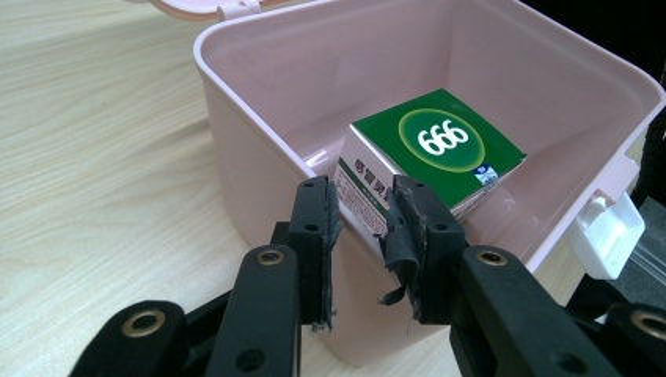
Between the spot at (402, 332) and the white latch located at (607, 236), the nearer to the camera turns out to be the spot at (402, 332).
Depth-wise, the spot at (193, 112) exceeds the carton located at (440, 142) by 83 millimeters.
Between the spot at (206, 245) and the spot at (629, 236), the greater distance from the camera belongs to the spot at (206, 245).
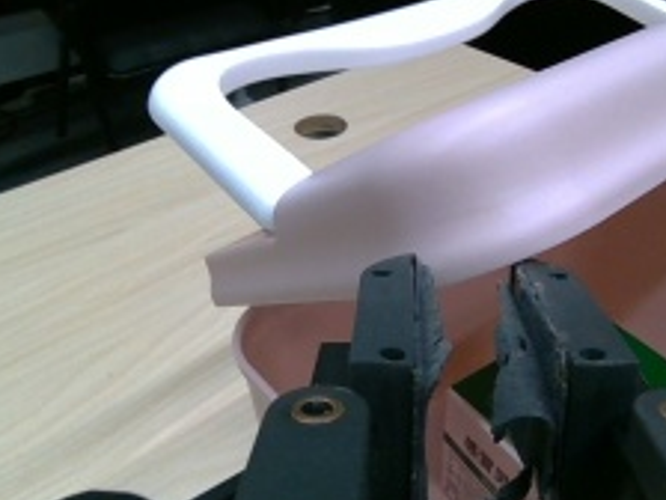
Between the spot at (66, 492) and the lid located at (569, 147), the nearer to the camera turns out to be the lid located at (569, 147).
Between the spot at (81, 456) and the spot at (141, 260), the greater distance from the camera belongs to the spot at (141, 260).
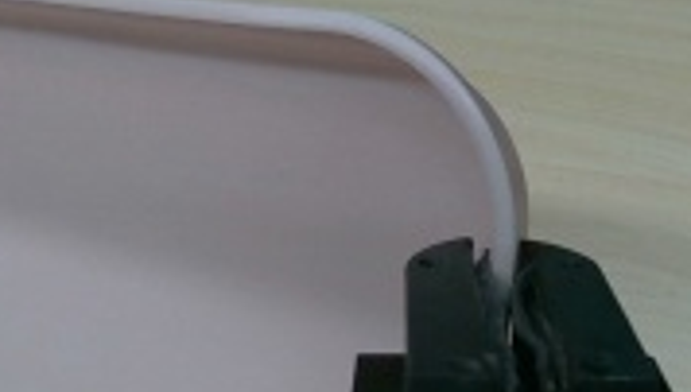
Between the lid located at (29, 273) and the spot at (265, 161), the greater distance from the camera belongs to the lid located at (29, 273).
